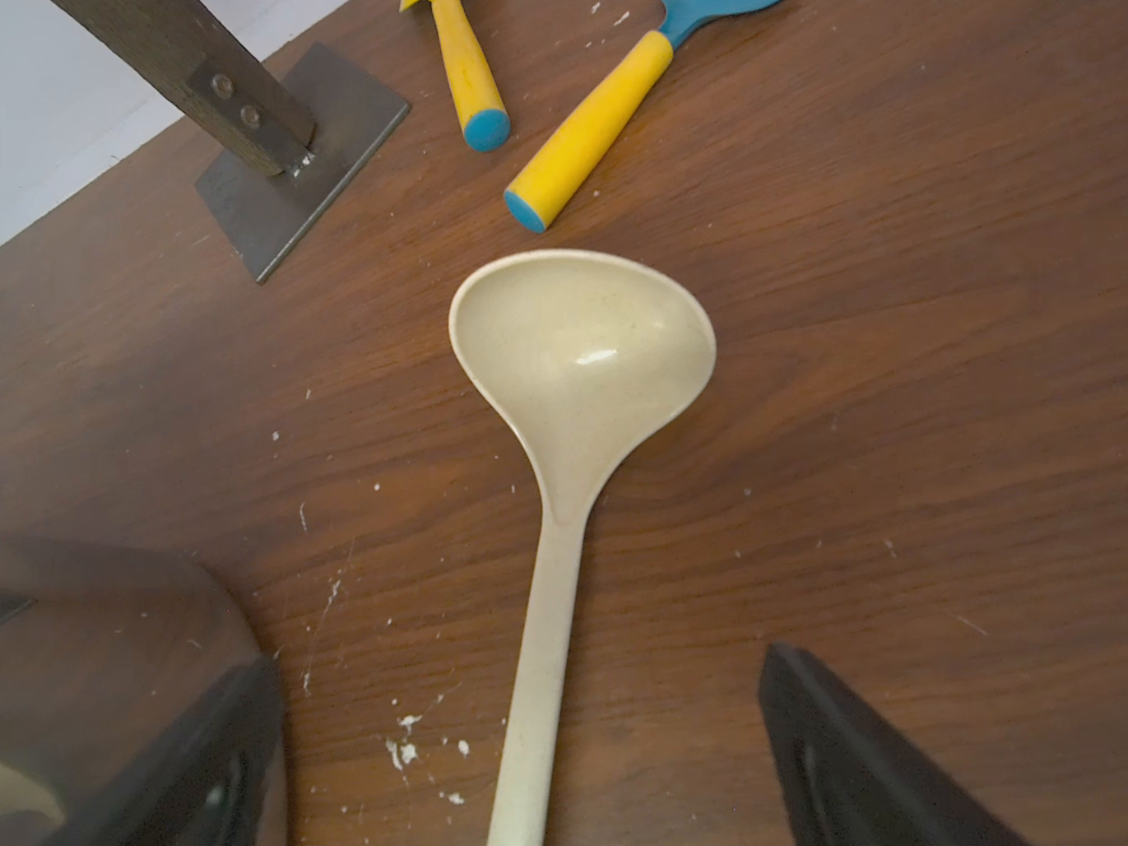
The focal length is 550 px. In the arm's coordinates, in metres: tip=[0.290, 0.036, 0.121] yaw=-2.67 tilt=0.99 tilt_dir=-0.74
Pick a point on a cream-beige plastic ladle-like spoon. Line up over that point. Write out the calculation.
Cream-beige plastic ladle-like spoon: at (560, 561)
Spot straight below the gripper: (664, 675)
Offset right in the image ≈ -0.031 m
Offset up in the image ≈ 0.034 m
Image right, in the arm's axes = (cos(yaw), sin(yaw)) = (cos(-2.67), sin(-2.67)) = (-0.891, -0.454)
Image up, in the arm's axes = (-sin(yaw), cos(yaw)) = (0.454, -0.891)
Move = offset right × image right + offset up × image up = -0.031 × (-0.891, -0.454) + 0.034 × (0.454, -0.891) = (0.043, -0.016) m
Goal = tip + move = (0.290, 0.036) + (0.043, -0.016) = (0.333, 0.020) m
Distance to move = √(0.043² + (-0.016)²) = 0.046 m
Already lined up (within 0.02 m)? 0.046 ≥ 0.02, so no
